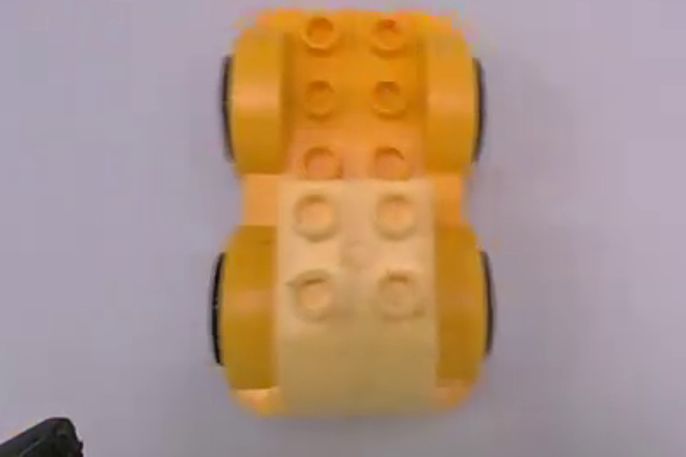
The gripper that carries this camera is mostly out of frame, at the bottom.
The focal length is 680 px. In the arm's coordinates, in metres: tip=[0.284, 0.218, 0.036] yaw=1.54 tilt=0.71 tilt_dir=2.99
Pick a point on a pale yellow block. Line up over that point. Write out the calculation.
Pale yellow block: pixel (356, 301)
Going straight down, the gripper lands at: (387, 421)
Offset right in the image ≈ -0.009 m
Offset up in the image ≈ 0.026 m
Image right, in the arm's axes = (cos(yaw), sin(yaw)) = (cos(1.54), sin(1.54)) = (0.031, 1.000)
Image up, in the arm's axes = (-sin(yaw), cos(yaw)) = (-1.000, 0.031)
Move = offset right × image right + offset up × image up = -0.009 × (0.031, 1.000) + 0.026 × (-1.000, 0.031) = (-0.026, -0.008) m
New position = tip + move = (0.284, 0.218) + (-0.026, -0.008) = (0.258, 0.210) m
Distance to move = √((-0.026)² + (-0.008)²) = 0.027 m
Lined up before the move (within 0.02 m)? 0.027 ≥ 0.02, so no
